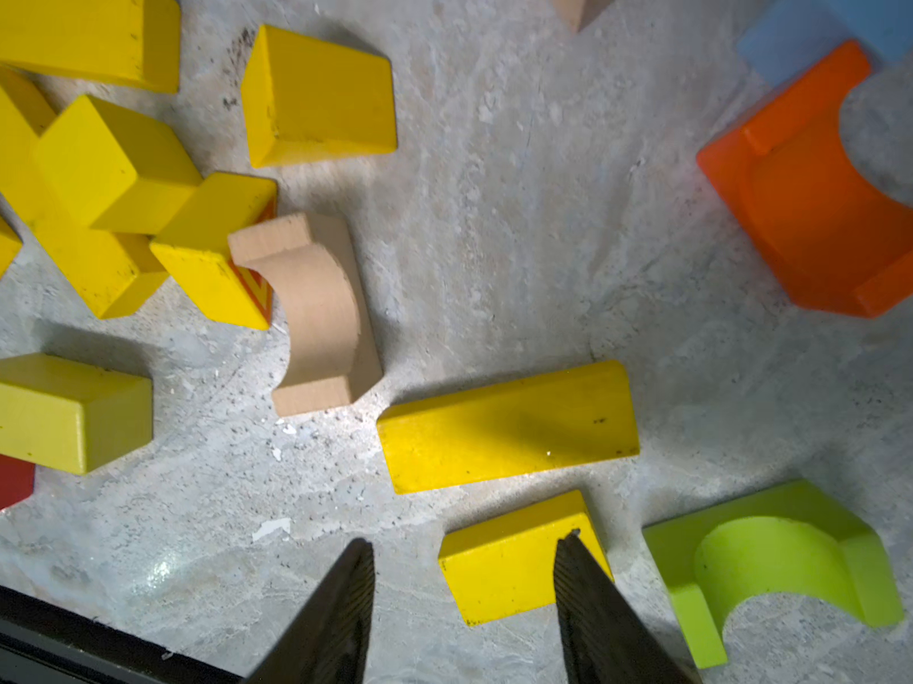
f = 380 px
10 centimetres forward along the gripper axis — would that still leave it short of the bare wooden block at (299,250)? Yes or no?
No
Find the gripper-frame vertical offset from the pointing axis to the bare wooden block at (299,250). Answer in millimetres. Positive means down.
-56
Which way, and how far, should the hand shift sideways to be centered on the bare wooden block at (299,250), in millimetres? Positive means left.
50
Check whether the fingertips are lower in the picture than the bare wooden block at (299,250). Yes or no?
Yes
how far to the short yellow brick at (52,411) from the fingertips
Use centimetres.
15.9
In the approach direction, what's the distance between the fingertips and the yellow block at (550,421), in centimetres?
4.6
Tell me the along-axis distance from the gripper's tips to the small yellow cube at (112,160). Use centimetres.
7.2
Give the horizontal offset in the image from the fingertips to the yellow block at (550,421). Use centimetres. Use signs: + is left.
-3.3
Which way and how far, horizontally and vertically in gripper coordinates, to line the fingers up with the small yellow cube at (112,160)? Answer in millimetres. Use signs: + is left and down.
111, -81
